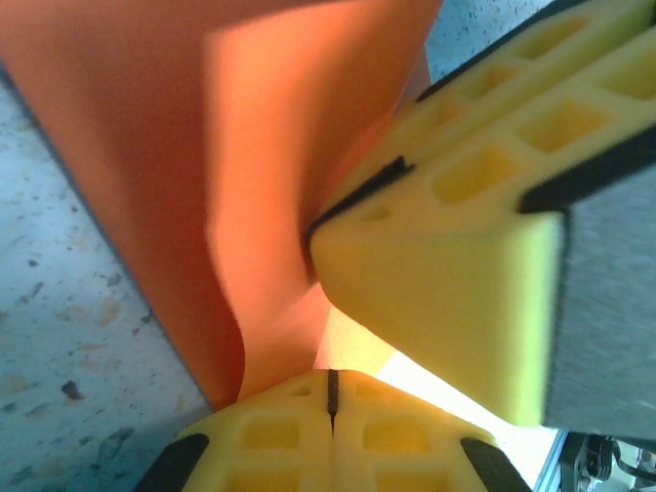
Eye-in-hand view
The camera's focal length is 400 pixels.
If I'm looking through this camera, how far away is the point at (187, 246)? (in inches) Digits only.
2.6
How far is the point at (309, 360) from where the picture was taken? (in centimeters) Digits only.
9.1
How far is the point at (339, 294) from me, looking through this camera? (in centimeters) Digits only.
6.9
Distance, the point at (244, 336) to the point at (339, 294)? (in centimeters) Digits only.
2.2
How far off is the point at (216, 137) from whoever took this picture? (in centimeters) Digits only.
6.8
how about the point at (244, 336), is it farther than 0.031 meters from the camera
Yes.
